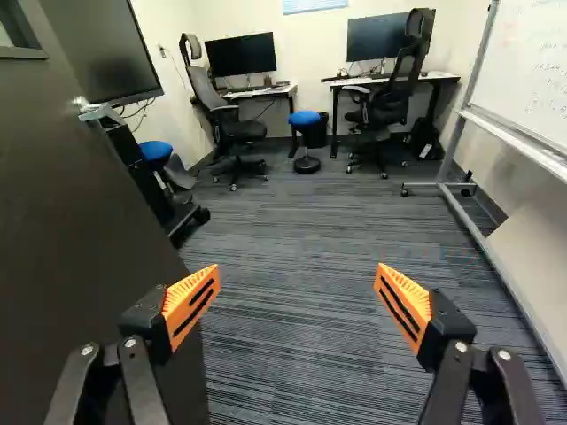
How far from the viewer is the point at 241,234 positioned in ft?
5.383

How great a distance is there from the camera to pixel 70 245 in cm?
42.0

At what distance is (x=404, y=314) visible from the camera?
13.5cm

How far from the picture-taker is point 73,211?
18.05 inches

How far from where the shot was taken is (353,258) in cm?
134.2

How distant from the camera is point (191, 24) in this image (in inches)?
98.33

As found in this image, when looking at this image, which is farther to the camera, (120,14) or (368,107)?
(368,107)

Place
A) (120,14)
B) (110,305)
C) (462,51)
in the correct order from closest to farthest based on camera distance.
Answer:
1. (110,305)
2. (120,14)
3. (462,51)

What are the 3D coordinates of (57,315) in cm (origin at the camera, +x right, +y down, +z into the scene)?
(-39.4, 16.0, 34.0)

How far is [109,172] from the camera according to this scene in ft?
2.212

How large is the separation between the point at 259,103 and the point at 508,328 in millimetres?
3278

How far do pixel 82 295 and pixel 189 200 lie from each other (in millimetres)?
1672

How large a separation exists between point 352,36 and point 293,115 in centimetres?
108.8

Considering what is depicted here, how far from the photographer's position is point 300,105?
2.903 m

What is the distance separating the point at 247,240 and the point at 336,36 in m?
2.538

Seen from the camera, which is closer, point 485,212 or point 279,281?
point 279,281

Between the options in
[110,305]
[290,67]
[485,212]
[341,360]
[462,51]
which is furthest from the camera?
[290,67]

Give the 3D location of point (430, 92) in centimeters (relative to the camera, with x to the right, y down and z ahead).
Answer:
(160.3, -148.3, 240.1)

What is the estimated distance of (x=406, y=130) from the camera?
2742 millimetres

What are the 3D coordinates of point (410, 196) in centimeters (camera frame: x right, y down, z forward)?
(102.9, -21.5, 180.7)

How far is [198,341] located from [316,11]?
325.3cm

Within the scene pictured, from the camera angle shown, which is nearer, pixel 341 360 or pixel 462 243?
pixel 341 360

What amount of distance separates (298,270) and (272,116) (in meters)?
2.511
